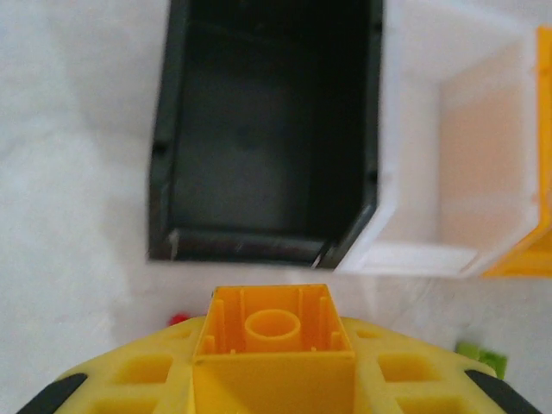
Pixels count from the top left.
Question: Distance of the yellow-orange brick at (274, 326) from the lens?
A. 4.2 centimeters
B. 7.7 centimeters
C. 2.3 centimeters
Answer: B

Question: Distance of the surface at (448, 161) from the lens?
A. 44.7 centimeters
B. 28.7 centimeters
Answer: B

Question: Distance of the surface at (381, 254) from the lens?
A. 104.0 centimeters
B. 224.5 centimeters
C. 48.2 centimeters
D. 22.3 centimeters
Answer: D

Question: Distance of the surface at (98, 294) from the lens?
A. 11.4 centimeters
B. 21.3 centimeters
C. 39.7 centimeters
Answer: B

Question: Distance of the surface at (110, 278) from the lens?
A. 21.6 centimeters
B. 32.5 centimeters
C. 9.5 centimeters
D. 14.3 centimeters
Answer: A

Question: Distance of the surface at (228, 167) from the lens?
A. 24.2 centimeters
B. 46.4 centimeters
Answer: A

